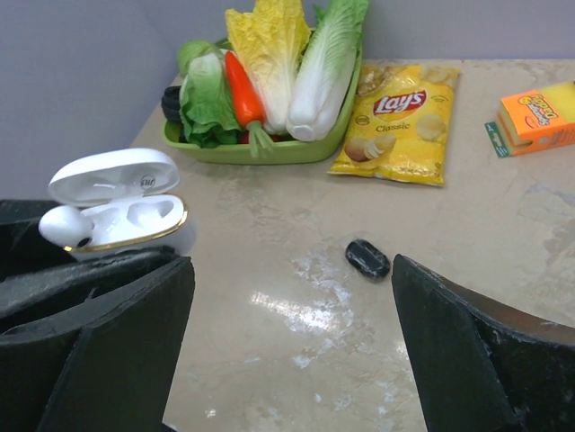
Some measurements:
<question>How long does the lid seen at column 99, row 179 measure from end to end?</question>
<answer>approx. 51 millimetres</answer>
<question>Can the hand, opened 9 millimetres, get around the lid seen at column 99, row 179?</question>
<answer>no</answer>
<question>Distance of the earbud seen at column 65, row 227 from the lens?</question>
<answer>approx. 135 millimetres</answer>
